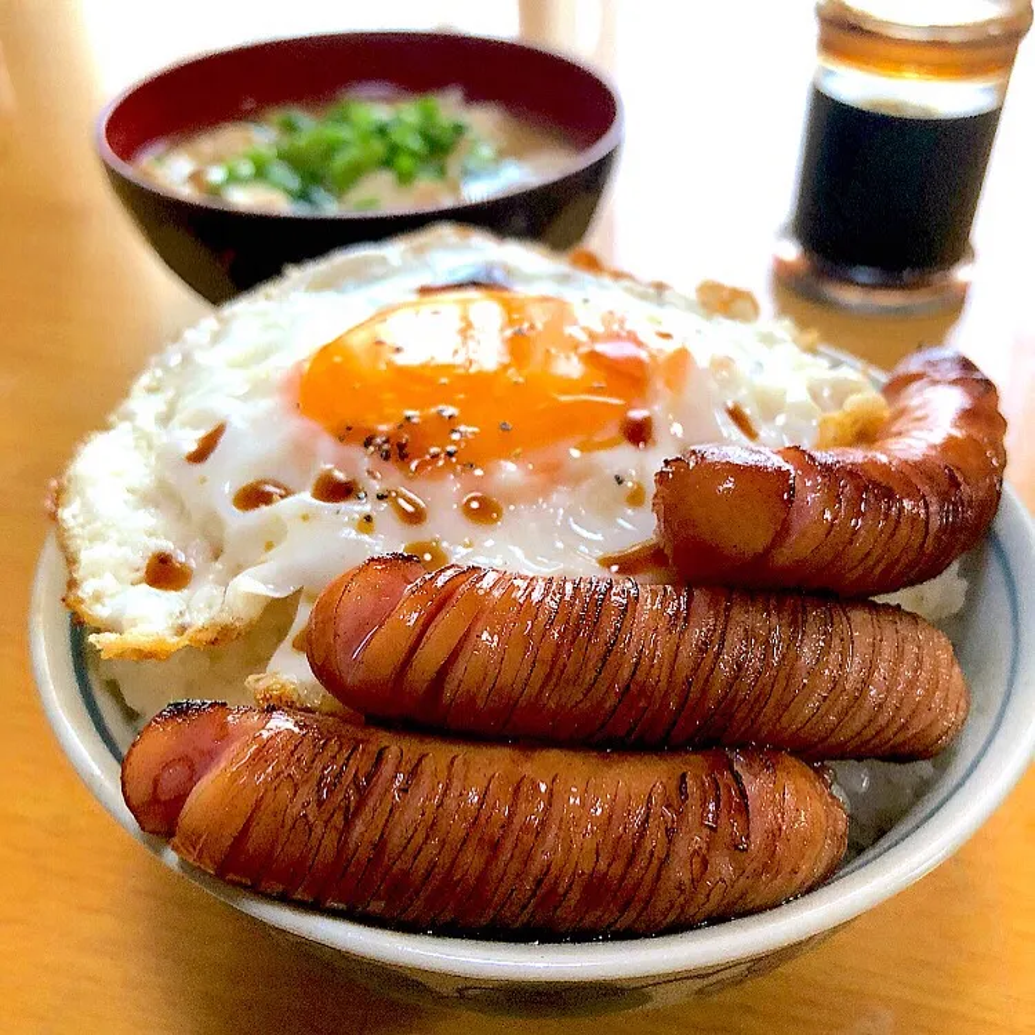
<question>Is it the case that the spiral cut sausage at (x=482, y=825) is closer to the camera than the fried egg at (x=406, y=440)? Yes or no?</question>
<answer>yes</answer>
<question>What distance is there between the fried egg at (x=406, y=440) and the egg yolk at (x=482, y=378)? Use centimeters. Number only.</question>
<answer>1.5</answer>
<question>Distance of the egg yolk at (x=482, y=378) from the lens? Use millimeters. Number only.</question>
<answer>245</answer>
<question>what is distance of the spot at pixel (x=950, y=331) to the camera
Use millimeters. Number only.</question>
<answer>348</answer>
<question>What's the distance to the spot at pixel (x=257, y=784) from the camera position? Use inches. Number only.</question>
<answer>7.6</answer>
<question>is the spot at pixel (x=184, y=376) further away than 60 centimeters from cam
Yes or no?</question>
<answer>no</answer>
